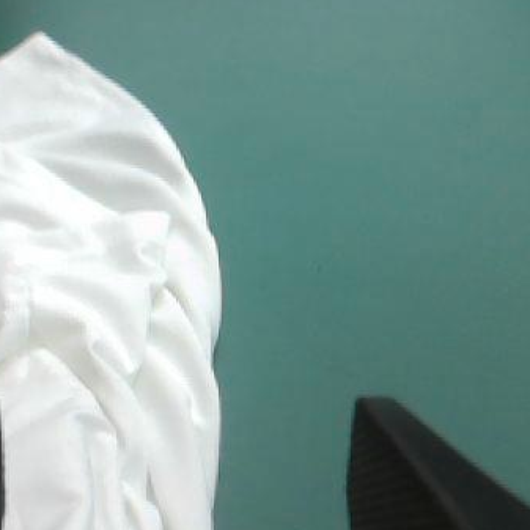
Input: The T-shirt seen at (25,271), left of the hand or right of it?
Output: left
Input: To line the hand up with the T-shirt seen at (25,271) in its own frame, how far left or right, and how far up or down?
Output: 7.2 cm to the left; 7.4 cm down.
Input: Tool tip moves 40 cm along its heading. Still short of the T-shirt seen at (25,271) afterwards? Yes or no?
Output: No.
